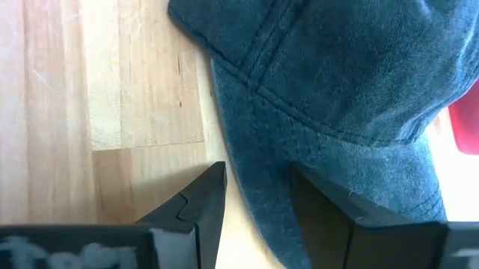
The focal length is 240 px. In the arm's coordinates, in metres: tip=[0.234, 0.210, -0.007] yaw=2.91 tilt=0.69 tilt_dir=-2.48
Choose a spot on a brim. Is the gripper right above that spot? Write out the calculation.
Brim: at (254, 149)
Where the gripper would land: (255, 176)
Error right in the picture ≈ -0.001 m
Error up in the picture ≈ 0.012 m
Picture right, in the arm's axes = (cos(yaw), sin(yaw)) = (cos(2.91), sin(2.91)) = (-0.973, 0.230)
Picture up, in the arm's axes = (-sin(yaw), cos(yaw)) = (-0.230, -0.973)
Move = error right × picture right + error up × picture up = -0.001 × (-0.973, 0.230) + 0.012 × (-0.230, -0.973) = (-0.002, -0.012) m
Target = tip + move = (0.234, 0.210) + (-0.002, -0.012) = (0.232, 0.198) m
Length of the move = √((-0.002)² + (-0.012)²) = 0.012 m
Lined up (within 0.02 m)? 0.012 < 0.02, so yes
